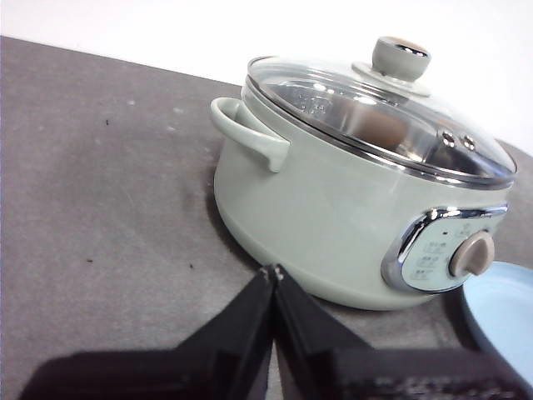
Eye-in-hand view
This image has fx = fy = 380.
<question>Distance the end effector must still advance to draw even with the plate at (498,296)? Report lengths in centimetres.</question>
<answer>approx. 20.9 cm</answer>
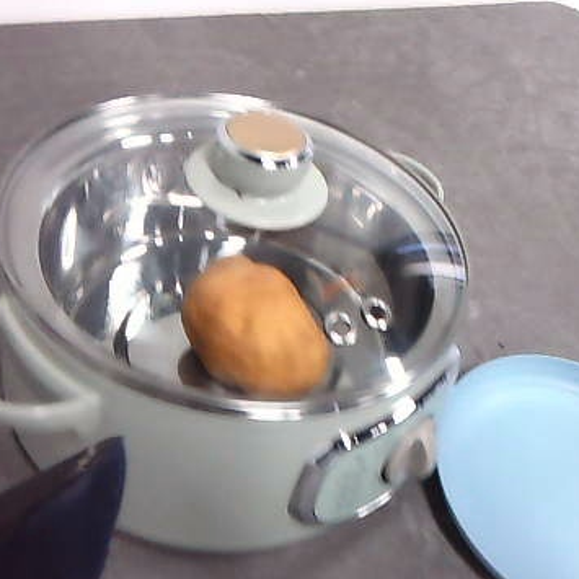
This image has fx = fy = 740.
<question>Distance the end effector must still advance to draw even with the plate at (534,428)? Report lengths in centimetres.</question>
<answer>approx. 34.2 cm</answer>
